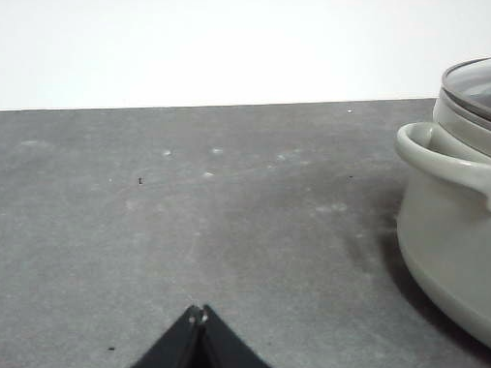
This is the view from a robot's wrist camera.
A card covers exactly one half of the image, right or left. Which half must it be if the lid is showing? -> Left
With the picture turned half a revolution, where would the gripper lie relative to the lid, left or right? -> Right
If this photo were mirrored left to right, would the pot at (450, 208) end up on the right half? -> No
